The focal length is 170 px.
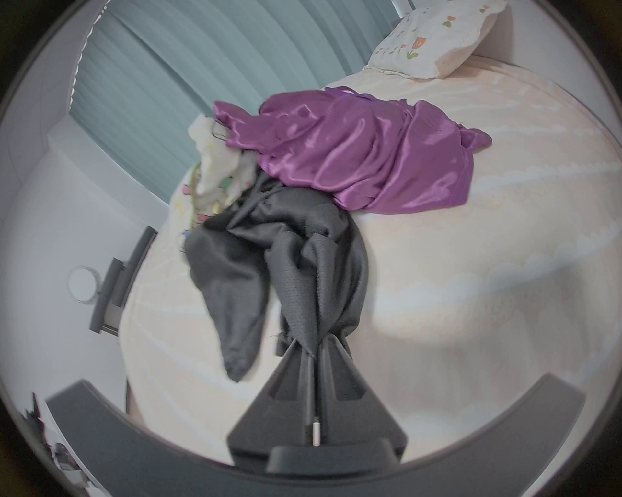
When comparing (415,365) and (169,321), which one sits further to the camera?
(169,321)

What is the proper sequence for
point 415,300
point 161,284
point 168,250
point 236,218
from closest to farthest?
point 415,300
point 236,218
point 161,284
point 168,250

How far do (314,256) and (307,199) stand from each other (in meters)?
0.051

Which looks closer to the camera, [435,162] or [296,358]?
[296,358]

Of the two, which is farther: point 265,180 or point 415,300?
point 265,180

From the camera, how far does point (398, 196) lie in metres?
0.120

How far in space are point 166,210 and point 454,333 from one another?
3.203m

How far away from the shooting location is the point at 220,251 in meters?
0.144

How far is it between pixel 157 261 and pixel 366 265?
843 millimetres

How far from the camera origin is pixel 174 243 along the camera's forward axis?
0.171 m

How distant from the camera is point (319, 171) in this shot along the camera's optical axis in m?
0.130

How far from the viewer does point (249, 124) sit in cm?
13.3

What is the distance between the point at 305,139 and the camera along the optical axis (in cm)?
13.4

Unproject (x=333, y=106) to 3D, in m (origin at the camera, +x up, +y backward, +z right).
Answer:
(0.134, -0.129, 0.022)

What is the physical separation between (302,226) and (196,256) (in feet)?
0.376

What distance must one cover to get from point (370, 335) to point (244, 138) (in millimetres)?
189

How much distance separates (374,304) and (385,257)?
36 mm

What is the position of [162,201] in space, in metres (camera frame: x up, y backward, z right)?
(0.743, -2.060, -2.327)

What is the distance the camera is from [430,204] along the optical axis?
0.112 meters

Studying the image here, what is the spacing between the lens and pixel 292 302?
3.53 inches

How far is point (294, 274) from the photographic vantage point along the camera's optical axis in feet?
0.323

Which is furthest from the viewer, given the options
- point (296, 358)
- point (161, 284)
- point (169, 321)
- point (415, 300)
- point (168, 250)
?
point (168, 250)

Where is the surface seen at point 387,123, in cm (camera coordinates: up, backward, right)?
(10.4, -11.2, 6.4)
